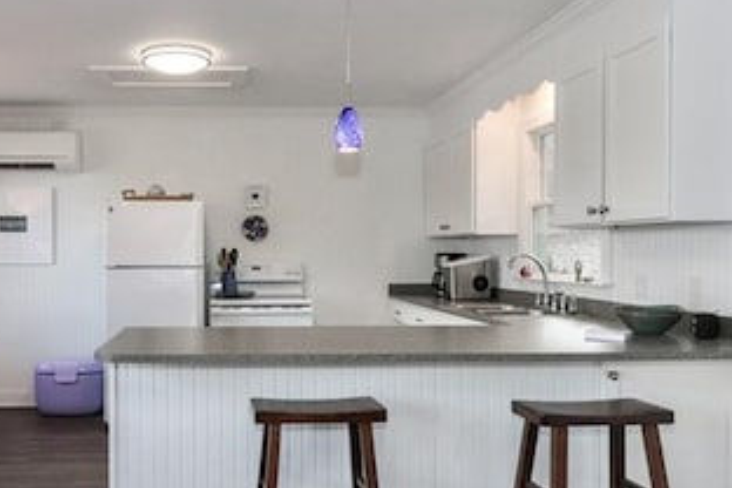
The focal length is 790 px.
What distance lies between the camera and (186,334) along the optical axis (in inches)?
129

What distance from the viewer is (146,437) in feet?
9.18

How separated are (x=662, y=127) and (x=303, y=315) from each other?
9.90 ft

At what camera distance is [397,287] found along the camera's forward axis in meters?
6.46

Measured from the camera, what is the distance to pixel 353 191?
6.39m

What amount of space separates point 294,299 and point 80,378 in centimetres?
170

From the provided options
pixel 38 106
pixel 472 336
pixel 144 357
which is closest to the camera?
pixel 144 357

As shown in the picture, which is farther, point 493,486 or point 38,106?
point 38,106

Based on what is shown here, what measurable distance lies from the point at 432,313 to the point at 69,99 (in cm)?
306

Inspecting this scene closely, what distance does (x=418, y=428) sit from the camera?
9.79 ft

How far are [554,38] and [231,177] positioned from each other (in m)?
2.85

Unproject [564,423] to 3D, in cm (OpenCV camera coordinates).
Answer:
(60, 57, 261)

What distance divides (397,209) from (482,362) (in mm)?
3602

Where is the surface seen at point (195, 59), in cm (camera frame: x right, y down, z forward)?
(-91, -98, 414)

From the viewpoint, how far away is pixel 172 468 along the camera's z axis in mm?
2815

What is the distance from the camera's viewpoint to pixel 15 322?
5.86 m

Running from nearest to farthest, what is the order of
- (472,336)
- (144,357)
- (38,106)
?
(144,357)
(472,336)
(38,106)

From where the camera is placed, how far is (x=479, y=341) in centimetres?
314

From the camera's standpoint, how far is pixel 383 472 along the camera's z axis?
2.95m

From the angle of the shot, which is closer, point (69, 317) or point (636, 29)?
point (636, 29)

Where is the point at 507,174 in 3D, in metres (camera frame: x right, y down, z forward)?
(0.86, -0.43, 5.25)

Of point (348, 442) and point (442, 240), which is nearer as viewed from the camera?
point (348, 442)

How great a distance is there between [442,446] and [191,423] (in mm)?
935
